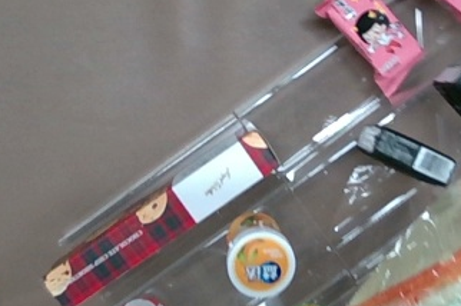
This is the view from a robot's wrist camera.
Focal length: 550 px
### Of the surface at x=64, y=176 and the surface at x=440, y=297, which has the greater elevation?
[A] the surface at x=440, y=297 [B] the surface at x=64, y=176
A

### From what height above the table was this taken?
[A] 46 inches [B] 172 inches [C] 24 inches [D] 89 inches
C

